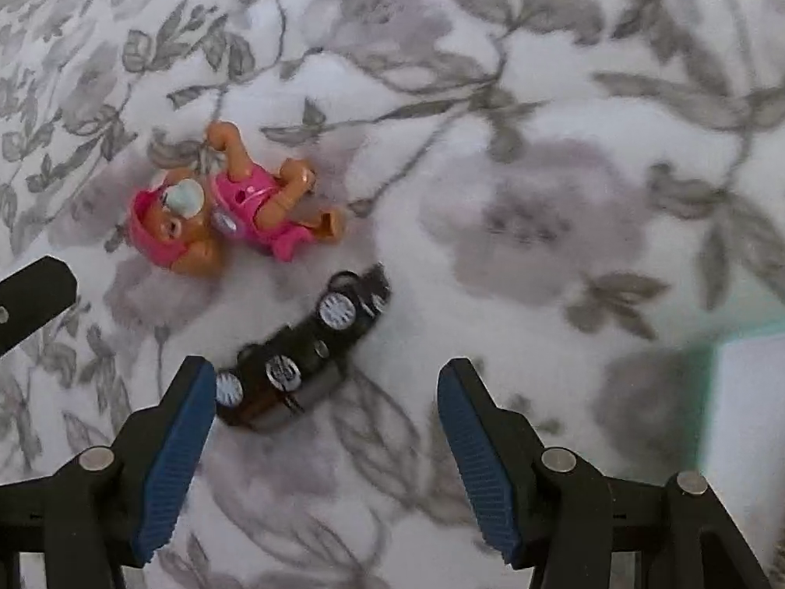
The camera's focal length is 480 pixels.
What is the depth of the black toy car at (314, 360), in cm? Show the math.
Physical size ≈ 2.4 cm
Endpoints: (287, 325), (335, 386)
Size in the image = √((335 - 287)² + (386 - 325)²) = 78 px
Distance = focal length · physical size / size in the image = 480 · 2.4 / 78 = 14.8 cm
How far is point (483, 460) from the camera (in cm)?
8.2
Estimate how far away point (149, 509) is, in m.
0.067
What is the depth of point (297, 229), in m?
0.169
